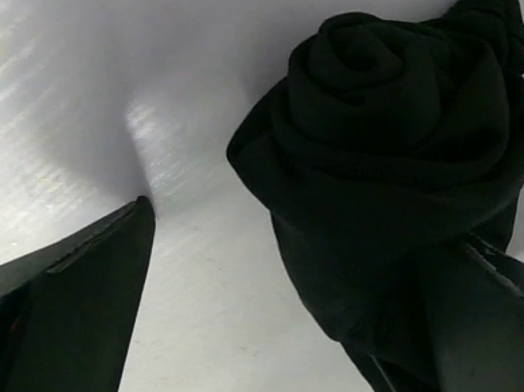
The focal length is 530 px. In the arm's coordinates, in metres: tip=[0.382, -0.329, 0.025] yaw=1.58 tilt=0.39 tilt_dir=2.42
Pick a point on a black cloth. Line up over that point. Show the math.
Black cloth: pixel (390, 148)
Spot straight below the gripper: (284, 217)
Error right in the picture ≈ 0.019 m
Error up in the picture ≈ 0.033 m
Picture right, in the arm's axes = (cos(yaw), sin(yaw)) = (cos(1.58), sin(1.58)) = (-0.009, 1.000)
Picture up, in the arm's axes = (-sin(yaw), cos(yaw)) = (-1.000, -0.009)
Move = error right · picture right + error up · picture up = 0.019 · (-0.009, 1.000) + 0.033 · (-1.000, -0.009) = (-0.033, 0.019) m
Target = tip + move = (0.382, -0.329) + (-0.033, 0.019) = (0.349, -0.310) m
Length of the move = √((-0.033)² + 0.019²) = 0.038 m
Already lined up (within 0.02 m)? 0.038 ≥ 0.02, so no
